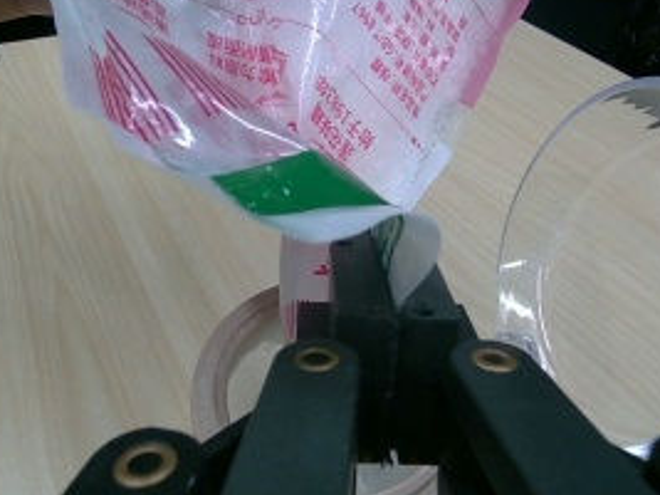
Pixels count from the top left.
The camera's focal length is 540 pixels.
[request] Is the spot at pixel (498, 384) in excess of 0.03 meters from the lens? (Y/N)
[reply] Y
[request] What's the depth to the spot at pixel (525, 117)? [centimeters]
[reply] 44.4
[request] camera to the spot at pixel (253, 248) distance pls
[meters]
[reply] 0.315
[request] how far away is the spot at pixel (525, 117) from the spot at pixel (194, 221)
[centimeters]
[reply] 28.7
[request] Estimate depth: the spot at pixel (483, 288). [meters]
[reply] 0.306
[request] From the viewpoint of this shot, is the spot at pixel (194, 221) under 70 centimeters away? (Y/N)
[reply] Y
